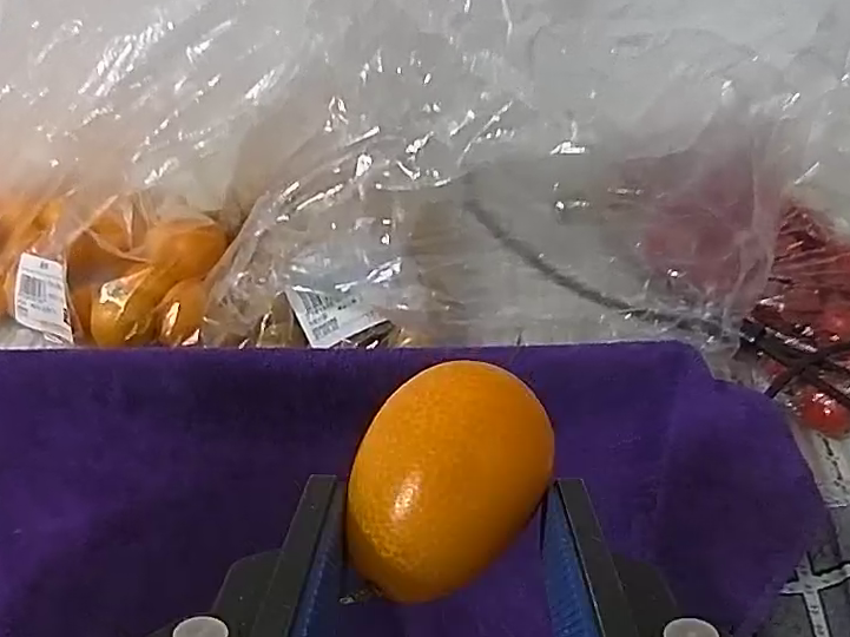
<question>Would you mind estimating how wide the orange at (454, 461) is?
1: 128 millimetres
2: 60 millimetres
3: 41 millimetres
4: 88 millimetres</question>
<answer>3</answer>
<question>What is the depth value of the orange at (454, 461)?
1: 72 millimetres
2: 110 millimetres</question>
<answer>2</answer>
